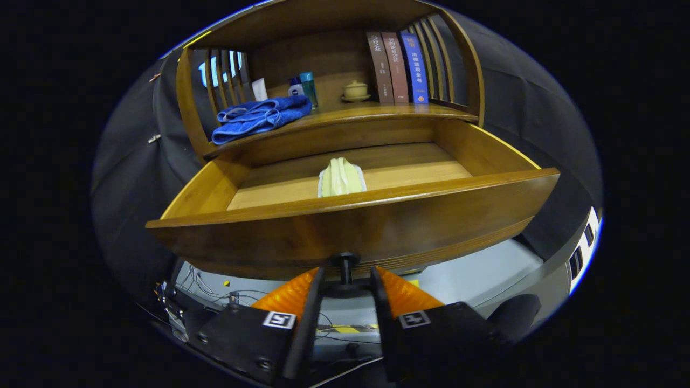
Q: Is the countertop @ (377, 112) located more distant from the camera compared to the knob @ (345, 265)?
A: yes
Q: what's the real distance the countertop @ (377, 112) to the knob @ (345, 265)
A: 25.6 centimetres
Q: Please compare point (480, 299) and point (420, 242) and say which is nearer to the camera.
A: point (420, 242)
Q: From the camera's point of view, is point (320, 228) or point (446, 146) farther away?
A: point (446, 146)
Q: What is the true 3D distance from point (318, 166) to point (446, 146)?
A: 29.2 centimetres
